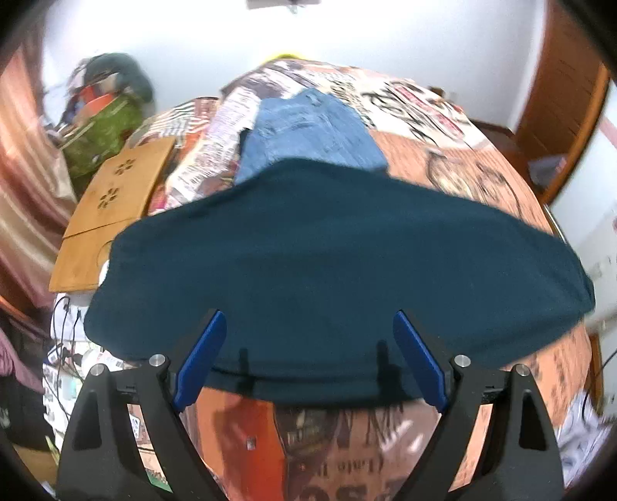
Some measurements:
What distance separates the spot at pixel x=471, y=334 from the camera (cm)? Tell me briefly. Close to 15.1 cm.
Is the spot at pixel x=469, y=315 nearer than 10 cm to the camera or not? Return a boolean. false
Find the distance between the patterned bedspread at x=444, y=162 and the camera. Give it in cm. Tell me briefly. Approximately 34.3 cm.
